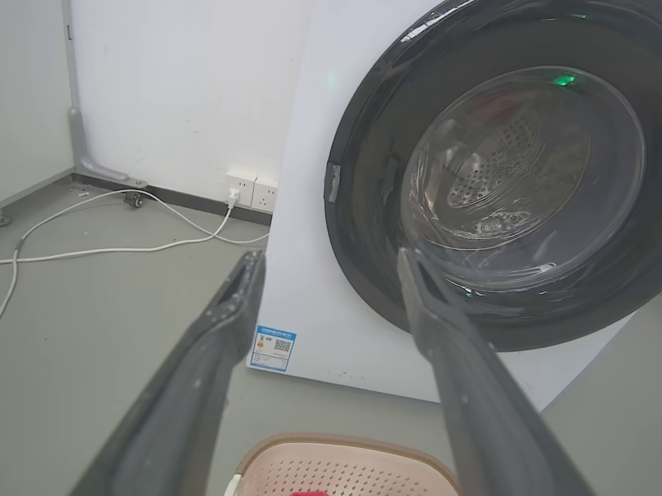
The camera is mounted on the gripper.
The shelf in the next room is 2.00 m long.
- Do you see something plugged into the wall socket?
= Yes, a white plug is in the socket.
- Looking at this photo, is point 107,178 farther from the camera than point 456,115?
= Yes.
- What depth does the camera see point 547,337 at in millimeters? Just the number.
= 503
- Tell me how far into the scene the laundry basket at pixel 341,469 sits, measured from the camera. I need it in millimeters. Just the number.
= 482
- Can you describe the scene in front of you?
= A white front-loading washing machine with a large dark round door stands on a grey floor, tilted in my view. A pale pink basket with small holes sits in front of it, between my two gripper fingers. Behind it, a white cable runs across the floor to a socket low on a white wall.
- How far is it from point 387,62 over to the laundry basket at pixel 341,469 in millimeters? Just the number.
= 527
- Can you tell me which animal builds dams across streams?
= The beaver
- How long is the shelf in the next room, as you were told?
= 2.00 m
